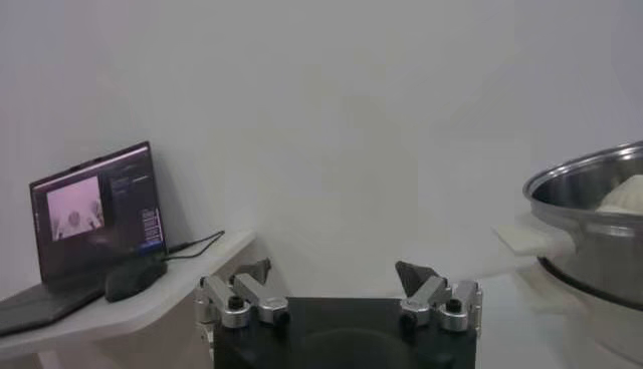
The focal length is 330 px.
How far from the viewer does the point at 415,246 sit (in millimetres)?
628

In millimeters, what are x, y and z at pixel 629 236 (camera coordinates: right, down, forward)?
(211, 32, 225)

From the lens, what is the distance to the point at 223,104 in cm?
68.0

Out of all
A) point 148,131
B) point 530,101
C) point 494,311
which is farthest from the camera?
point 148,131

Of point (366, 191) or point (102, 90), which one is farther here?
point (102, 90)

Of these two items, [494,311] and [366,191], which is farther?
[366,191]

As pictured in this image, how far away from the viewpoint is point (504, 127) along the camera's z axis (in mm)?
574

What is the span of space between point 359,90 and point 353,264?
0.335m

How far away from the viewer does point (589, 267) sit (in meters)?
0.255

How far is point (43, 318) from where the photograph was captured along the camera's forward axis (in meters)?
0.442

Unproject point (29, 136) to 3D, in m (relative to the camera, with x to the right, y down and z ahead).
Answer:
(-0.711, -0.129, 0.799)

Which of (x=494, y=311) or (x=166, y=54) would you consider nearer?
(x=494, y=311)

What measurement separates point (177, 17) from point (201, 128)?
0.235 metres

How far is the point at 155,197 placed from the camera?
0.696 metres

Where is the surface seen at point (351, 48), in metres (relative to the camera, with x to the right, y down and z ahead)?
(0.055, -0.262, 0.613)

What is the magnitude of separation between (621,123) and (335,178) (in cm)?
48.7

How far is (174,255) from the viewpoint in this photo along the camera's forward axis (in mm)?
660

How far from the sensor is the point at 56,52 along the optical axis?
2.489 feet

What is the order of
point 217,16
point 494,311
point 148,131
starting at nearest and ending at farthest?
point 494,311, point 217,16, point 148,131

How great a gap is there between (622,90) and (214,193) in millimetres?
756

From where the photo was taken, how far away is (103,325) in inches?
15.04

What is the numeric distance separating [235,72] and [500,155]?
1.730 ft

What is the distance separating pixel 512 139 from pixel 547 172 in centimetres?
22.0
